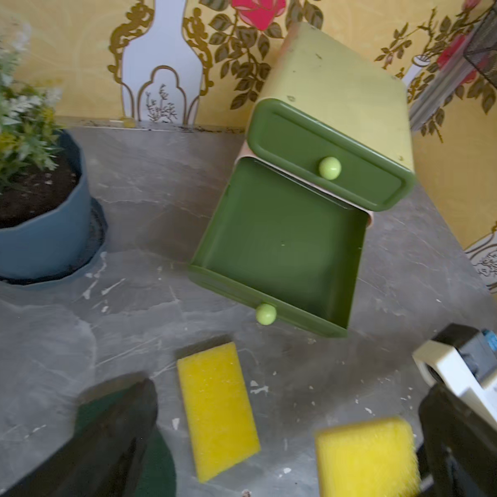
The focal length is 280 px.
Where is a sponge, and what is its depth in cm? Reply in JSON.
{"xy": [224, 439], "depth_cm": 30.0}
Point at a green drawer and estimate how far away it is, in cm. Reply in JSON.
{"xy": [290, 138], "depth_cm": 30.0}
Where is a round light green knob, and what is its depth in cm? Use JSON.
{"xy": [329, 164], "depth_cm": 30.5}
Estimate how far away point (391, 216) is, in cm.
63.3
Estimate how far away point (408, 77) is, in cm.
68.2
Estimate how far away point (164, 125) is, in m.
0.520
